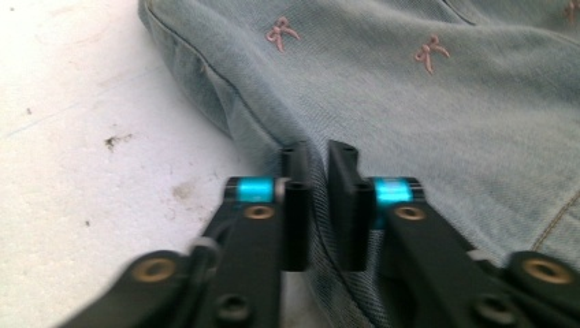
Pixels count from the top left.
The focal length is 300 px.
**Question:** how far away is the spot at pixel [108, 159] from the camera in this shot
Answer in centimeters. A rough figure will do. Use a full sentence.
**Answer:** The spot at pixel [108, 159] lies at roughly 14 centimeters from the camera.

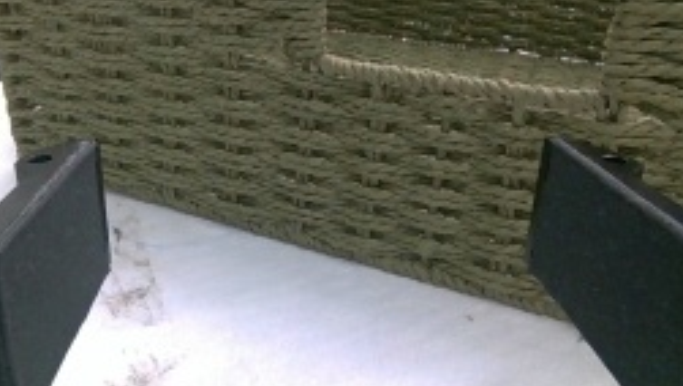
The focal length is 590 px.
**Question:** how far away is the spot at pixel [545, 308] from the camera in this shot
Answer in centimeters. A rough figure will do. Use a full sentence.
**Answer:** The spot at pixel [545, 308] lies at roughly 20 centimeters from the camera.

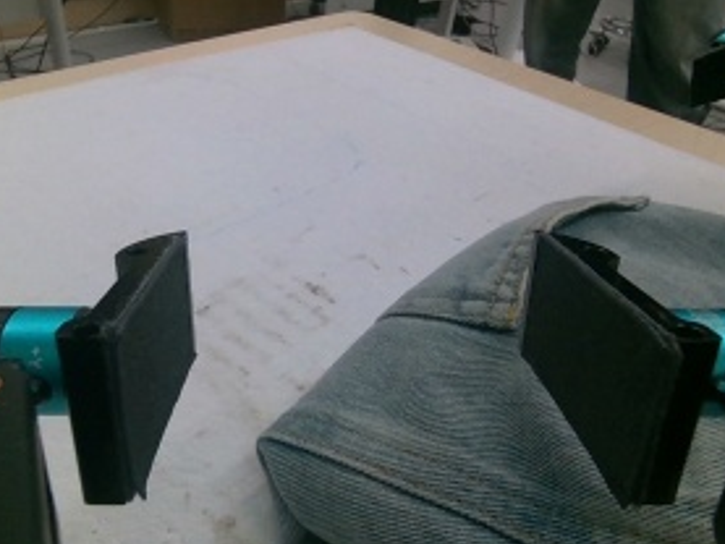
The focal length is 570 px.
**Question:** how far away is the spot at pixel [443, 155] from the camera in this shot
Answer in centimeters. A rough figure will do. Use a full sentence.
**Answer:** The spot at pixel [443, 155] lies at roughly 37 centimeters from the camera.

